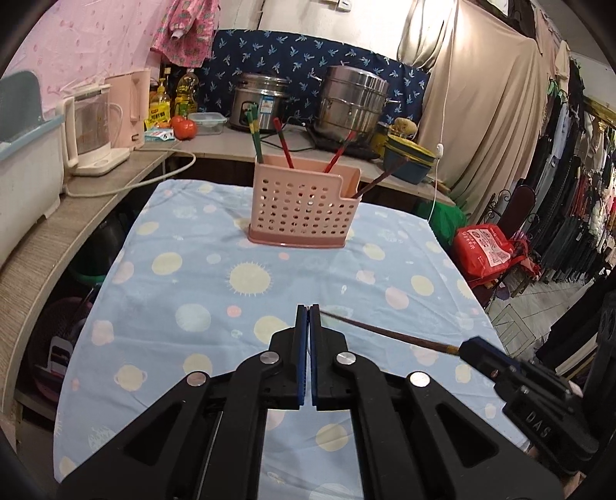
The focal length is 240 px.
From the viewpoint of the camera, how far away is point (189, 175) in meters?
0.766

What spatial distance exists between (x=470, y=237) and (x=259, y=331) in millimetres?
1102

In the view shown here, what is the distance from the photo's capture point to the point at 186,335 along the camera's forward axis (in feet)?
0.824

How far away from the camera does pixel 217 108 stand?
1.066 m

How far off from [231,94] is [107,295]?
1.178 meters

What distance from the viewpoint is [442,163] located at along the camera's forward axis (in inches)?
45.34

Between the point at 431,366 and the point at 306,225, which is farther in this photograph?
the point at 306,225

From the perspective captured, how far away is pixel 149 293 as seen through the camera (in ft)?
0.915

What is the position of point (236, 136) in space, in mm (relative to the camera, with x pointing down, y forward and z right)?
(-444, 828, -282)

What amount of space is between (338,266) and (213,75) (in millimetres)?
1200

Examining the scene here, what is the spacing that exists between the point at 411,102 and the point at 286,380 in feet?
4.499

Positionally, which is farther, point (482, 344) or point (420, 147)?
point (420, 147)

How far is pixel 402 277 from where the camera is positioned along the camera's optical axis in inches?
16.80

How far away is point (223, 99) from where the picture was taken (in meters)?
1.030

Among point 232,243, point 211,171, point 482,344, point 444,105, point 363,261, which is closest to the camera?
point 482,344

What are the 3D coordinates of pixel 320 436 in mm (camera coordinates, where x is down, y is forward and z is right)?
(197, 193, 13)

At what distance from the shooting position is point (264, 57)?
2.891 ft

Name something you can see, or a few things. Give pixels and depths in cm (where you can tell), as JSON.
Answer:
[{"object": "pink perforated utensil holder", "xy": [304, 208], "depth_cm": 38.6}, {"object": "rice cooker", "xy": [262, 102], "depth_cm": 81.2}, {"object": "steel pot", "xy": [354, 104], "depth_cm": 76.8}, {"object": "kettle", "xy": [92, 127]}, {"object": "red bag", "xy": [485, 246], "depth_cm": 93.3}, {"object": "dark brown chopstick", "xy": [385, 333], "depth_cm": 31.7}]
